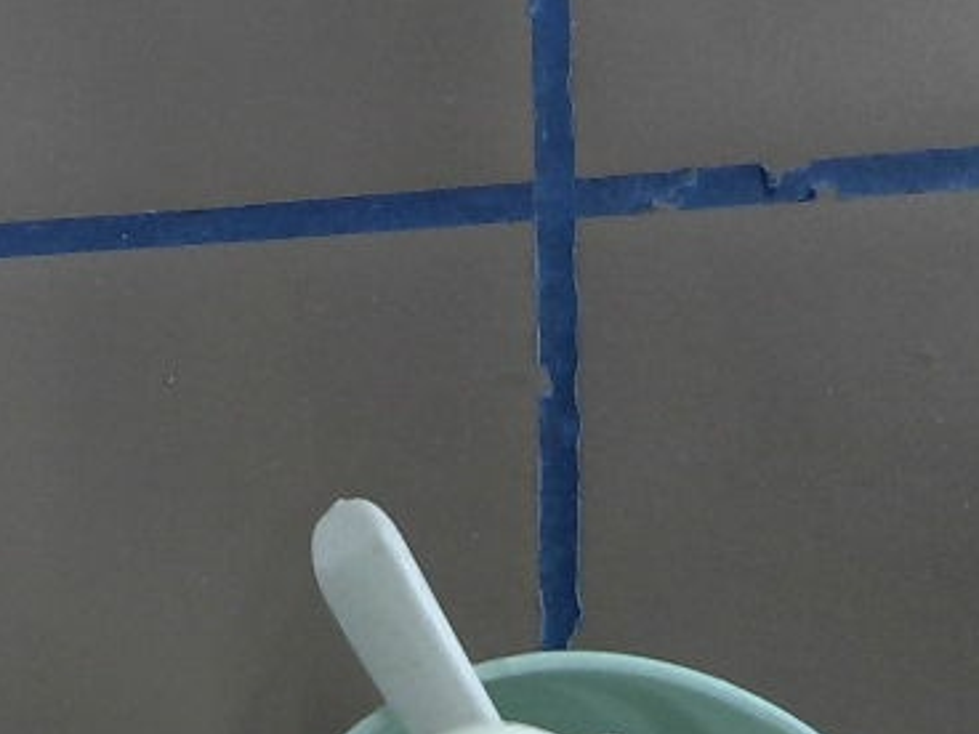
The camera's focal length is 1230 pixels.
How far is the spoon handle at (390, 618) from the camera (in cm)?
21.4
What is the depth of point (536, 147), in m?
0.300
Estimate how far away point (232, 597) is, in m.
0.299
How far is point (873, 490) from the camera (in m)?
0.264
